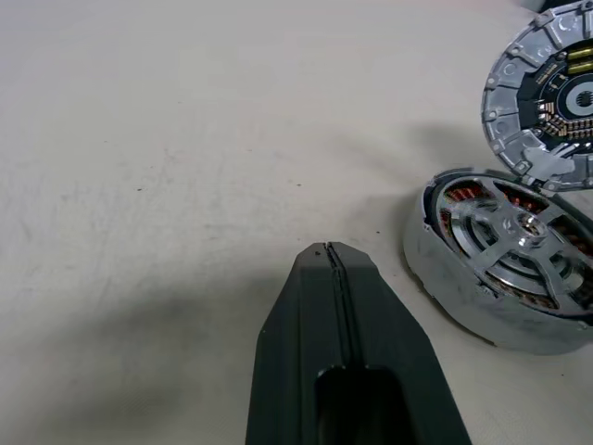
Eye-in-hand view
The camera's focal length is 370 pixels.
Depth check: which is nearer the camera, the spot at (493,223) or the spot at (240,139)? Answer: The spot at (493,223)
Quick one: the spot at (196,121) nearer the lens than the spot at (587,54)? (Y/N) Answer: N
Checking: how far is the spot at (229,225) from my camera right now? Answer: 6.8 inches
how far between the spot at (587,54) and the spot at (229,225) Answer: 6.7 inches
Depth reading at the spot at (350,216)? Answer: 7.5 inches
